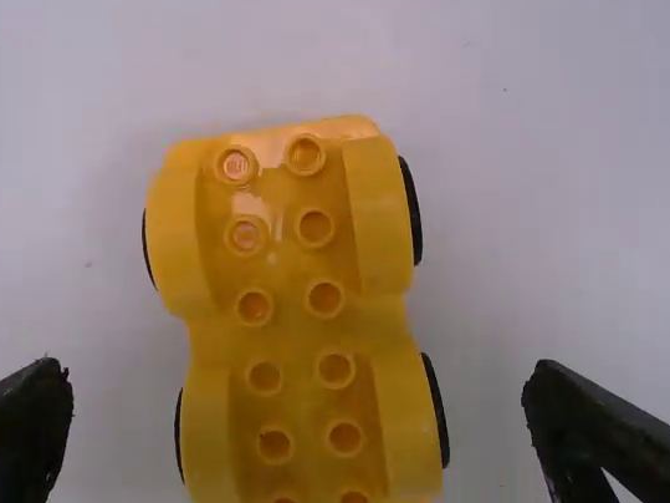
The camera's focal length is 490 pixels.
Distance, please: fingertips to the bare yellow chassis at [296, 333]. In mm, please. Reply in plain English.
The bare yellow chassis at [296, 333] lies roughly 15mm from the fingertips.
